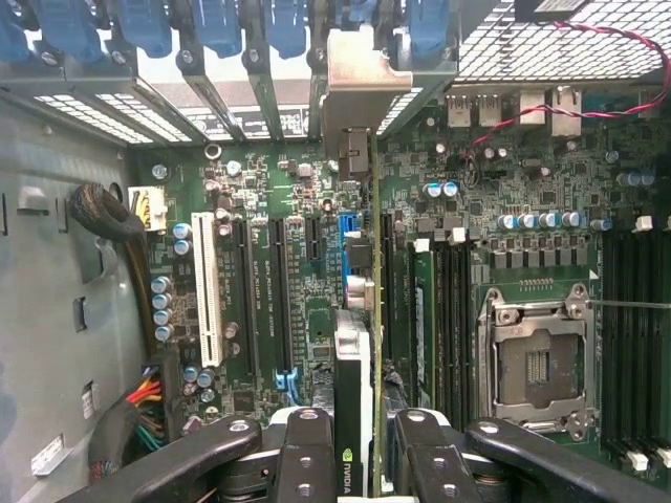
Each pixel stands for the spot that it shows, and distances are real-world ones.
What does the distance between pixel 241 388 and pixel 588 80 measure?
25.6 centimetres

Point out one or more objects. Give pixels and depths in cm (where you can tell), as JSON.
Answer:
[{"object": "gpu", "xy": [373, 313]}, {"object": "CPU socket", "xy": [535, 362], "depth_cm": 25.6}, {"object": "motherboard", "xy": [262, 189], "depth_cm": 23.9}]

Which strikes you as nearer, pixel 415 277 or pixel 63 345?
pixel 63 345

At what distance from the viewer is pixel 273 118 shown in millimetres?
189

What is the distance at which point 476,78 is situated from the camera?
0.661 feet

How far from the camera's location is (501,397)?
25.5 centimetres

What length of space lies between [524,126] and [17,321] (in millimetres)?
247

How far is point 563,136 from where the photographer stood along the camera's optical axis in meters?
0.223

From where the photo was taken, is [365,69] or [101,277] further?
[101,277]

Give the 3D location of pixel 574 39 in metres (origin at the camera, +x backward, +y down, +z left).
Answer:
(-0.158, -0.084, -0.093)

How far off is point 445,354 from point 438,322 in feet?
0.068

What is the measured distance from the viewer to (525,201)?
0.250 meters

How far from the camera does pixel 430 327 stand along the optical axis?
0.728 feet

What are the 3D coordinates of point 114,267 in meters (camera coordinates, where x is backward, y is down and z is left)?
(-0.202, 0.006, 0.108)

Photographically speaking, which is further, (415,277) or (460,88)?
(415,277)

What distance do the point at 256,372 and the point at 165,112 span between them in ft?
0.494

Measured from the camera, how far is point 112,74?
12.6 cm

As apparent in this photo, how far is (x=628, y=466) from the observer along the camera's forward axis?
255mm
